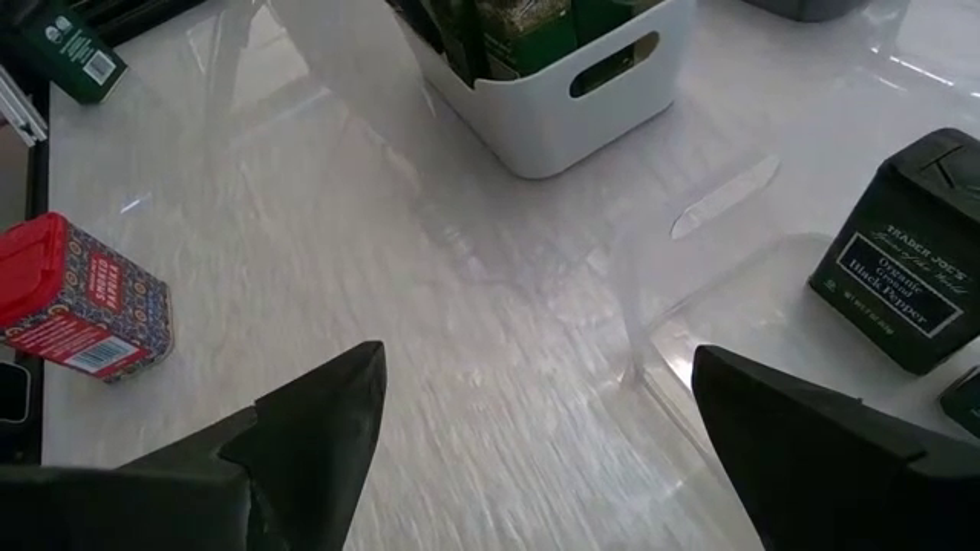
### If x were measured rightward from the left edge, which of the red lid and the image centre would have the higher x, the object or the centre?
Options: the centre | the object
the centre

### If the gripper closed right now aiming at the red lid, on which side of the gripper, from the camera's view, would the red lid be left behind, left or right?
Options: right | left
left

